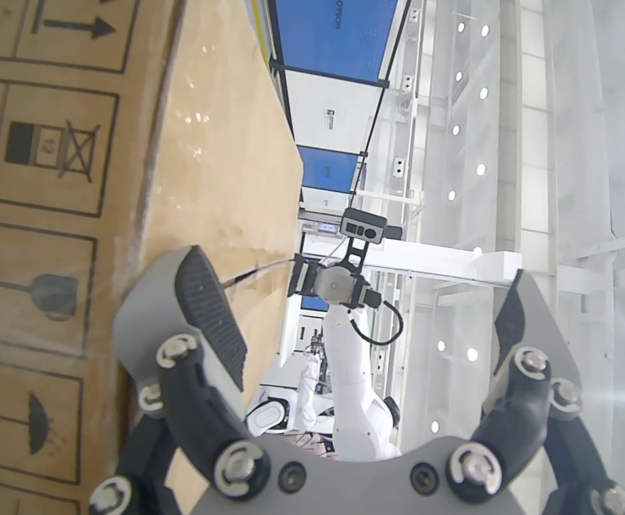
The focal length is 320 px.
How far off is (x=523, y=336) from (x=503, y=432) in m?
0.03

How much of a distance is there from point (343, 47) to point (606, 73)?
394.9 cm

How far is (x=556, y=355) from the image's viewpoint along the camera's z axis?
0.254 feet

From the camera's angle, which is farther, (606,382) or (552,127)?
(552,127)

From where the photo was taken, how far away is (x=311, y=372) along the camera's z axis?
2.08 metres

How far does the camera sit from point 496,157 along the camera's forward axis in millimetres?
5087

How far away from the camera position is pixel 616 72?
3.42 meters

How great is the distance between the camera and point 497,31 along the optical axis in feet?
16.96

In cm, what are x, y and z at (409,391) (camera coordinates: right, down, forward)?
(199.3, 278.7, 626.7)

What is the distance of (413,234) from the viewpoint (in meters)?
6.69

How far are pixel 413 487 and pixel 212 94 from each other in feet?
0.43

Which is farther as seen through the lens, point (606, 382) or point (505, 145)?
point (505, 145)

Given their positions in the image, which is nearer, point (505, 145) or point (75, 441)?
point (75, 441)

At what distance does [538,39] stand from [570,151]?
2.05m

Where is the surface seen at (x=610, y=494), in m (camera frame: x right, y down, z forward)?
(0.060, 0.049, 0.052)

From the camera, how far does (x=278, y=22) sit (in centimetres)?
253.5

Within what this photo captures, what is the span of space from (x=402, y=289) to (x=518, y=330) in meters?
7.04

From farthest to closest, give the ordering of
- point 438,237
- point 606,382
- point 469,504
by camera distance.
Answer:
point 438,237 > point 606,382 > point 469,504

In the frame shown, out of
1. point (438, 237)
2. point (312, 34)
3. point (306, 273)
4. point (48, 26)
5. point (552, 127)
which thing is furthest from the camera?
point (438, 237)

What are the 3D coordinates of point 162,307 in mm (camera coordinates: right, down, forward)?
(-41, 14, 91)

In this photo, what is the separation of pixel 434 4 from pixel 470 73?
1851mm

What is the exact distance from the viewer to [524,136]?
14.997 ft

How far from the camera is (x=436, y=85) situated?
639.9 centimetres
